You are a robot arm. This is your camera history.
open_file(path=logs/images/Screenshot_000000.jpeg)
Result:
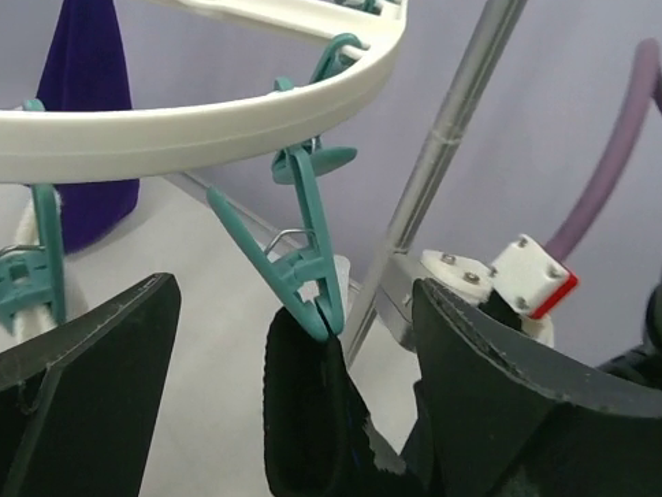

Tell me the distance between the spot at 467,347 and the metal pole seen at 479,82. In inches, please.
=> 9.8 inches
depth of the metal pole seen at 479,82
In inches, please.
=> 12.2 inches
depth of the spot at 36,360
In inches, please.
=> 3.4 inches
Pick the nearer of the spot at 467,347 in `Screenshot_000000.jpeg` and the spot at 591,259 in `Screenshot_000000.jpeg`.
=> The spot at 467,347 in `Screenshot_000000.jpeg`
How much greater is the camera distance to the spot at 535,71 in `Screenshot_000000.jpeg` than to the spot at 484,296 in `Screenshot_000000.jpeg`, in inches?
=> 13.2 inches
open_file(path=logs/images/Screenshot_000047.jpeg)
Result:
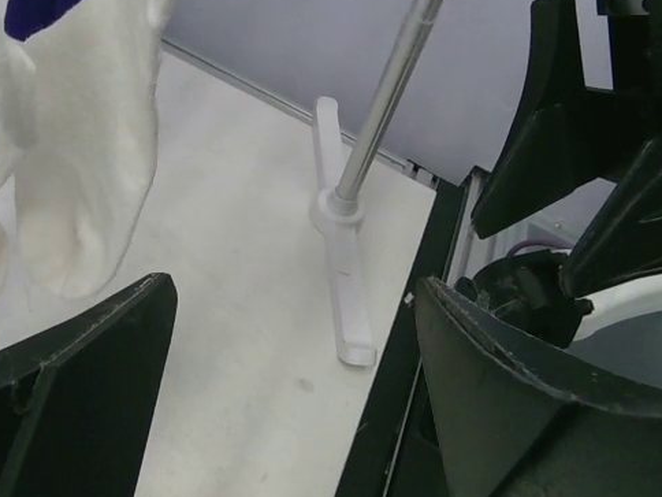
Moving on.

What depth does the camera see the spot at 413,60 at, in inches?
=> 17.3 inches
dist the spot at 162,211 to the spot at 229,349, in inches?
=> 6.4 inches
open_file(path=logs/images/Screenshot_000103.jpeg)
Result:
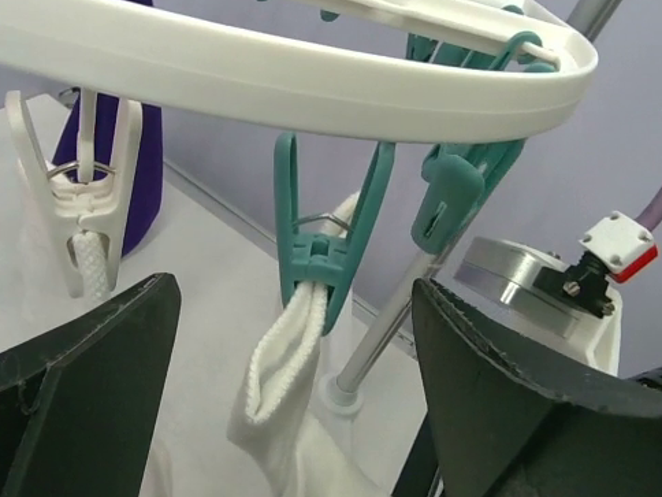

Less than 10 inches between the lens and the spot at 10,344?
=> No
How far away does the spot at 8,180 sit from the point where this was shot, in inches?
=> 25.4 inches
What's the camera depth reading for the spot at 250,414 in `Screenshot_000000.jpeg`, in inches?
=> 22.3 inches
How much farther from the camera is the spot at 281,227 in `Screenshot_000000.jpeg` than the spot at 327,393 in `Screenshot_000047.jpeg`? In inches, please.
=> 11.8 inches
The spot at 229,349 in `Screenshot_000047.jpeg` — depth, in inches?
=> 18.7 inches
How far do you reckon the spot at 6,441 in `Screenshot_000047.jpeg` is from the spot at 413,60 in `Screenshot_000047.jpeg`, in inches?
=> 16.8 inches
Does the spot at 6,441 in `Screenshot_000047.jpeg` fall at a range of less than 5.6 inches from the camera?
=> Yes
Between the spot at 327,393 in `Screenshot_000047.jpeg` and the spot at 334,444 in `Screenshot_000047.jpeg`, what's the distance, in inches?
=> 1.7 inches
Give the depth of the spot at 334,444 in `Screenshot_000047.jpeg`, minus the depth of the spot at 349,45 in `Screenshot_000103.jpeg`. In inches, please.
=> -6.2 inches
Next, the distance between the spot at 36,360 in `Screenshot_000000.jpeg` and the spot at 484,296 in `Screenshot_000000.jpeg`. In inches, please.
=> 5.4 inches
